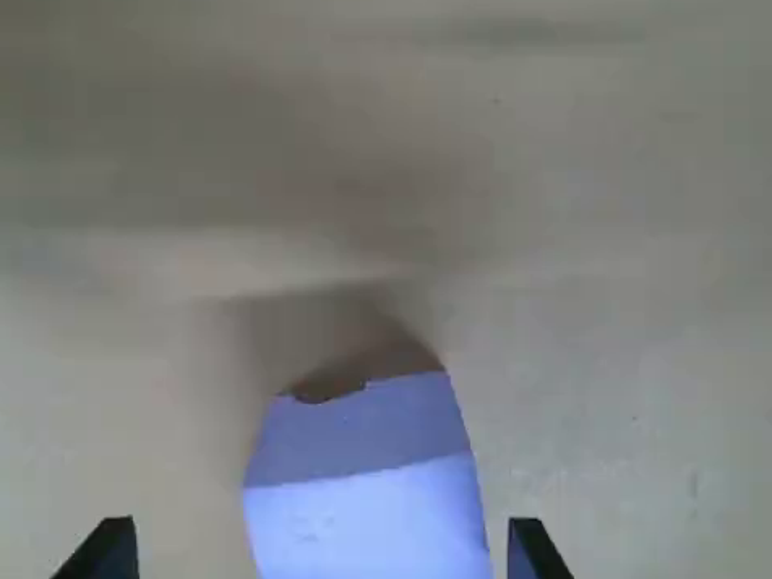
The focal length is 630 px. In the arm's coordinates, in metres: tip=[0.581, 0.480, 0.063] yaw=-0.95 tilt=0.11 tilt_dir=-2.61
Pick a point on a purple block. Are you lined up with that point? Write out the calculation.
Purple block: pixel (368, 534)
Spot straight below the gripper: (327, 522)
Gap right in the image ≈ 0.009 m
Gap up in the image ≈ 0.004 m
Image right, in the arm's axes = (cos(yaw), sin(yaw)) = (cos(-0.95), sin(-0.95)) = (0.582, -0.813)
Image up, in the arm's axes = (-sin(yaw), cos(yaw)) = (0.813, 0.582)
Move = gap right · image right + gap up · image up = 0.009 · (0.582, -0.813) + 0.004 · (0.813, 0.582) = (0.008, -0.005) m
New position = tip + move = (0.581, 0.480) + (0.008, -0.005) = (0.589, 0.475) m
Length of the move = √(0.008² + (-0.005)²) = 0.009 m
Lined up (within 0.02 m)? 0.009 < 0.02, so yes
